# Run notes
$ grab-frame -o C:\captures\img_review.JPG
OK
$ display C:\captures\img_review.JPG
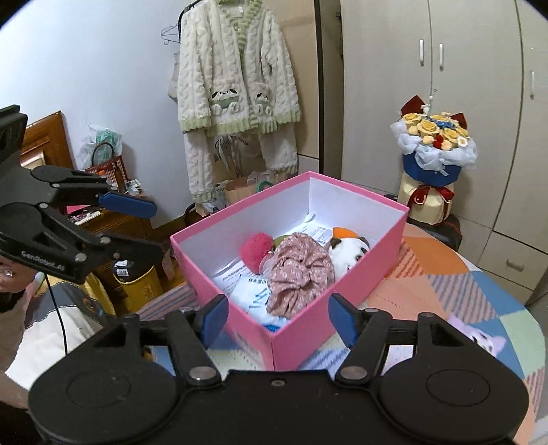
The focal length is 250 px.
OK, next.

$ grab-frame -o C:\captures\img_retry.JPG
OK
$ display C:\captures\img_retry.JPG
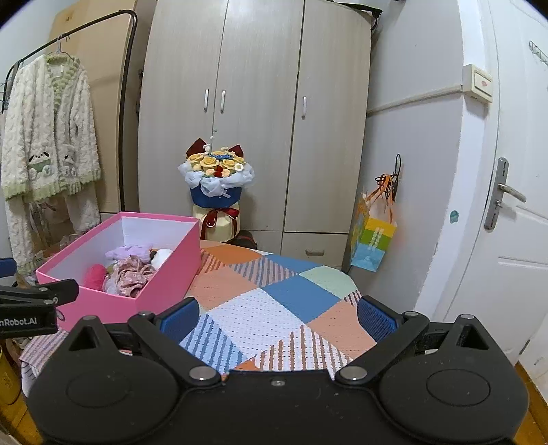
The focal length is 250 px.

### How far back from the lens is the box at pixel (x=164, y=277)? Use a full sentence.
The distance between the lens and the box at pixel (x=164, y=277) is 33.4 centimetres.

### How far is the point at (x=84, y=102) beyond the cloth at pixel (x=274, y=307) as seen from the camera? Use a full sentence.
Depth-wise, the point at (x=84, y=102) exceeds the cloth at pixel (x=274, y=307) by 35.4 centimetres.

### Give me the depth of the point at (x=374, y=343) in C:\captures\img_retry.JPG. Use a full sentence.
As far as I can tell, the point at (x=374, y=343) in C:\captures\img_retry.JPG is 37.9 centimetres from the camera.

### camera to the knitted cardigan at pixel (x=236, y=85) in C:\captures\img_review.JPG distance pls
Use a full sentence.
The z-distance from the camera to the knitted cardigan at pixel (x=236, y=85) in C:\captures\img_review.JPG is 86.4 centimetres.

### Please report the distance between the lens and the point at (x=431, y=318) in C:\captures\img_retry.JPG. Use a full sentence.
Looking through the camera, the point at (x=431, y=318) in C:\captures\img_retry.JPG is about 69.2 centimetres away.

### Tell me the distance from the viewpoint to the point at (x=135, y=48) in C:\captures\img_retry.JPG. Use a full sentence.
The distance between the lens and the point at (x=135, y=48) in C:\captures\img_retry.JPG is 90.8 centimetres.

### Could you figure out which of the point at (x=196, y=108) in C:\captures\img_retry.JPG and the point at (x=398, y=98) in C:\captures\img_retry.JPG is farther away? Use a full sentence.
Of the two, the point at (x=196, y=108) in C:\captures\img_retry.JPG and the point at (x=398, y=98) in C:\captures\img_retry.JPG, the farther is the point at (x=196, y=108) in C:\captures\img_retry.JPG.

